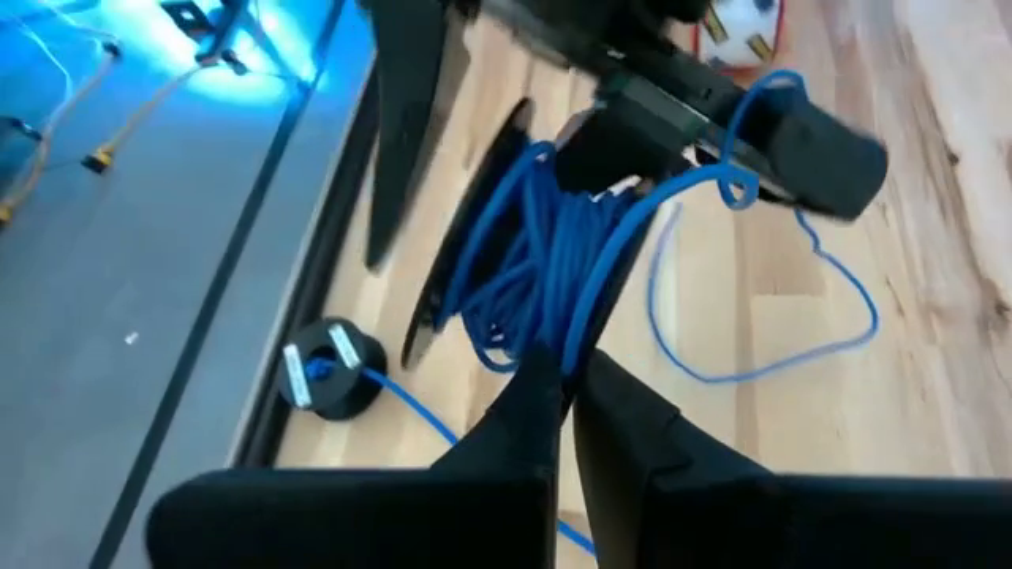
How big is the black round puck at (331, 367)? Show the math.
Real size ~ 7.3 cm
Edge pixels: (284, 351), (380, 384)
Size in pixels = sqrt((380 - 284)**2 + (384 - 351)**2) = 102 px
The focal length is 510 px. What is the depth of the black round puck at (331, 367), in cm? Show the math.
Distance = focal length * real size / size in pixels = 510 * 7.3 / 102 = 36.5 cm
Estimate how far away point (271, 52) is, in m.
2.327
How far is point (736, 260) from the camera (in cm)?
34.2
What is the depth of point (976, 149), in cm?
33.0
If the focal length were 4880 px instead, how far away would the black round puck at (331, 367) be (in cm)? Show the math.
Distance = focal length * real size / size in pixels = 4880 * 7.3 / 102 = 349.3 cm
